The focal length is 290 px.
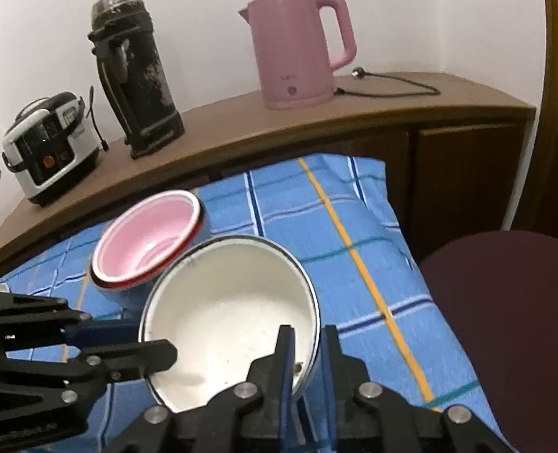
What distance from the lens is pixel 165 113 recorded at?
1.591ft

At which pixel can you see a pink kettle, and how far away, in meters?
(299,51), 0.453 meters

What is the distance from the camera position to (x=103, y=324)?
0.137m

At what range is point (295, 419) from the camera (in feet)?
0.489

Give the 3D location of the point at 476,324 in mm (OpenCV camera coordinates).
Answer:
(251, 120, 291)

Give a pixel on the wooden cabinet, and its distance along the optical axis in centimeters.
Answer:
(313, 118), 44.2 centimeters

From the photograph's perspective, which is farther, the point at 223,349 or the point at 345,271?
the point at 345,271

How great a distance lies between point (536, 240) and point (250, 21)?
66.6 centimetres

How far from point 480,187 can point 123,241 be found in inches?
27.10

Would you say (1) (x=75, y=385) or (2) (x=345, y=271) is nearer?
(1) (x=75, y=385)

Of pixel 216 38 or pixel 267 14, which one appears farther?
pixel 216 38

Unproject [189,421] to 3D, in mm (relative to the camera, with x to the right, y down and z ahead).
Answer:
(-27, 54, 66)

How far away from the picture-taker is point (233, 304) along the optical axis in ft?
0.573

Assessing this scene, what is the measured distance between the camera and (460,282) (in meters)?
0.352

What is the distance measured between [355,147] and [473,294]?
29.9cm

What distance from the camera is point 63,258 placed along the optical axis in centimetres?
37.1

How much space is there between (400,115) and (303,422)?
0.463 m

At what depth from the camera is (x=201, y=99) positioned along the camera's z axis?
738 millimetres

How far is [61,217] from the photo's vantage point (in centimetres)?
42.5
